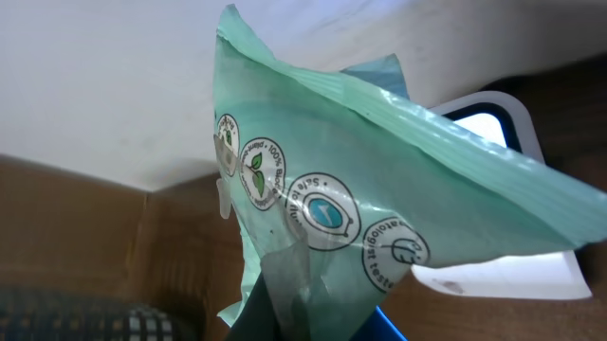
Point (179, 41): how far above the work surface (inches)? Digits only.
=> 8.0
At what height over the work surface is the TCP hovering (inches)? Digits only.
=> 7.5
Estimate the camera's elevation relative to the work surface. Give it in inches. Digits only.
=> 10.3
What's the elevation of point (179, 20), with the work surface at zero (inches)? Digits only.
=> 8.4
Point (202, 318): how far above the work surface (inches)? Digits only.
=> 0.0
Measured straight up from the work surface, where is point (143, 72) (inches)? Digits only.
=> 8.2
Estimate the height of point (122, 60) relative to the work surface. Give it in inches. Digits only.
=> 9.0
